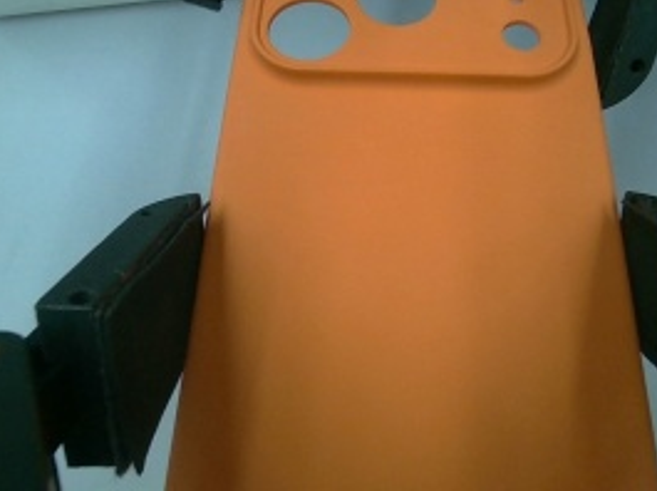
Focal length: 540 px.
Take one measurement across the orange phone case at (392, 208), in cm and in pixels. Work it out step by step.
Physical size ≈ 6.6 cm
Endpoints: (211, 208), (616, 208)
Size in pixels = 616 − 211 = 405 px
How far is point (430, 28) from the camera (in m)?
0.101
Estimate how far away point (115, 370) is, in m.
0.062
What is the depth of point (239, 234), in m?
0.087
